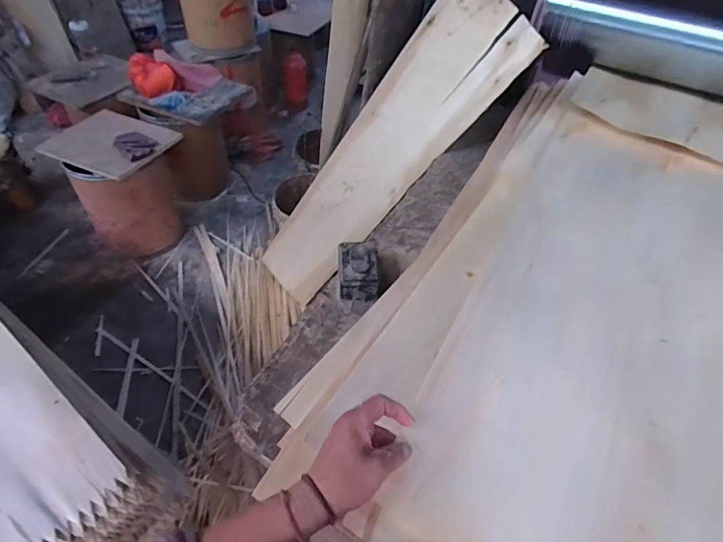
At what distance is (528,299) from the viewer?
0.661 m

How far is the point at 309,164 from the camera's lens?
186.7 centimetres

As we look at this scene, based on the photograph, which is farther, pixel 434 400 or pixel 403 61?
pixel 403 61

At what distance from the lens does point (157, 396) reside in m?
1.496

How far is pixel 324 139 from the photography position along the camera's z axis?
150.1 cm

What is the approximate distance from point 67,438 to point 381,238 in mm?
699

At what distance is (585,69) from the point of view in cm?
126.3

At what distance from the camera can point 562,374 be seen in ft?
1.906

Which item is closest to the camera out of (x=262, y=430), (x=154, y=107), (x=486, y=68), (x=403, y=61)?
(x=262, y=430)

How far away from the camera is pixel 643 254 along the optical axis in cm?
78.9

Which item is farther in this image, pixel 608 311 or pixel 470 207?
pixel 470 207

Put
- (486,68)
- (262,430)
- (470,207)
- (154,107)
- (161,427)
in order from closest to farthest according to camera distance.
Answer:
(262,430) → (470,207) → (486,68) → (161,427) → (154,107)

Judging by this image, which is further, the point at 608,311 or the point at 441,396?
the point at 608,311

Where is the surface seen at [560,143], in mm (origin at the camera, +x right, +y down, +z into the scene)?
(455, -293, 1003)

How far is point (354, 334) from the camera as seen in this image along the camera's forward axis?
27.24 inches

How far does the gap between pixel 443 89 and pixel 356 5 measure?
0.322 m

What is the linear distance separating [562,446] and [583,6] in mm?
1199

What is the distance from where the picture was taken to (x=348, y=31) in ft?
4.002

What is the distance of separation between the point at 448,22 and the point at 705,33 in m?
0.685

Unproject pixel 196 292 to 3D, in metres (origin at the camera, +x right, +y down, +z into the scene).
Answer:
(-0.697, 0.090, 1.839)

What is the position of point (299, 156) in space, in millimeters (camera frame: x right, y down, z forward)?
(-271, -496, 1891)

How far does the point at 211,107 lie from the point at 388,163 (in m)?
1.145

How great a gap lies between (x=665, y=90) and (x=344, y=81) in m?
0.907
